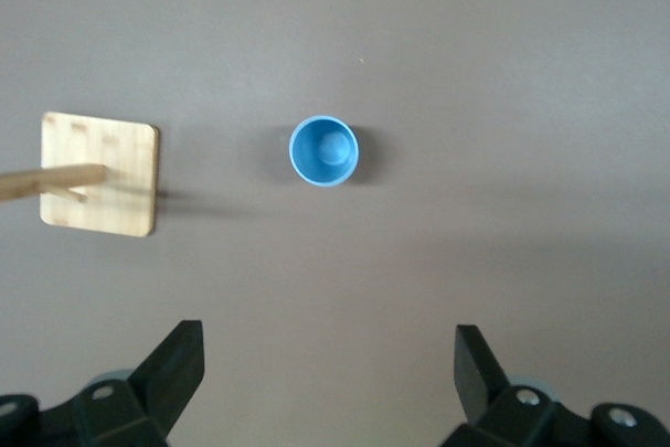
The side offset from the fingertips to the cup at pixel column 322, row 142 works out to 4 cm to the left.
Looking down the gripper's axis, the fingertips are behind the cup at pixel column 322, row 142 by 42 cm.
